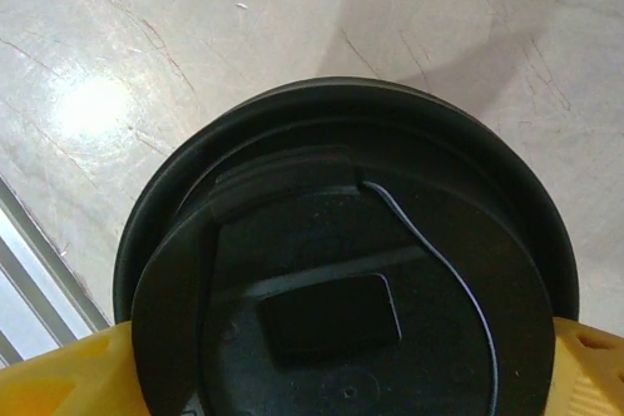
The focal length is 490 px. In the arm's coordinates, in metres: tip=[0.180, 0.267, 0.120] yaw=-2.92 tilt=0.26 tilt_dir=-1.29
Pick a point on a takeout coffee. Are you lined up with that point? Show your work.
Takeout coffee: pixel (342, 291)
Spot straight below the gripper: (344, 352)
Offset right in the image ≈ 0.000 m
Offset up in the image ≈ 0.018 m
Image right, in the arm's axes = (cos(yaw), sin(yaw)) = (cos(-2.92), sin(-2.92)) = (-0.976, -0.220)
Image up, in the arm's axes = (-sin(yaw), cos(yaw)) = (0.220, -0.976)
Move = offset right × image right + offset up × image up = 0.000 × (-0.976, -0.220) + 0.018 × (0.220, -0.976) = (0.004, -0.018) m
New position = tip + move = (0.180, 0.267) + (0.004, -0.018) = (0.184, 0.249) m
Distance to move = √(0.004² + (-0.018)²) = 0.018 m
Lined up (within 0.02 m)? 0.018 < 0.02, so yes
